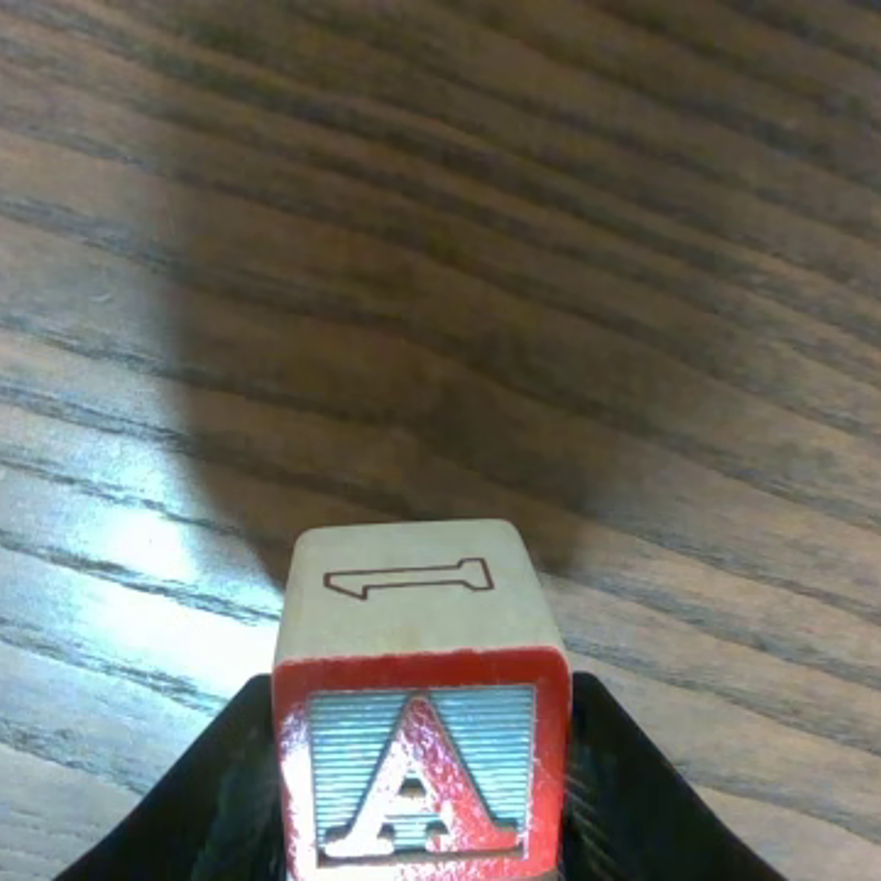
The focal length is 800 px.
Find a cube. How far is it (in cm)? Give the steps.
Pixel: (419, 676)
Endpoints: (275, 702), (569, 698)
Size in pixels = sqrt((569 - 275)^2 + (702 - 698)^2) = 294 px
Physical size ≈ 2.8 cm
Depth = focal length * physical size / size in pixels = 800 * 2.8 / 294 = 7.6 cm
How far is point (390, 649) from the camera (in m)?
0.076
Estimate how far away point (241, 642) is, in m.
0.110
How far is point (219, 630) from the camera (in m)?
0.110
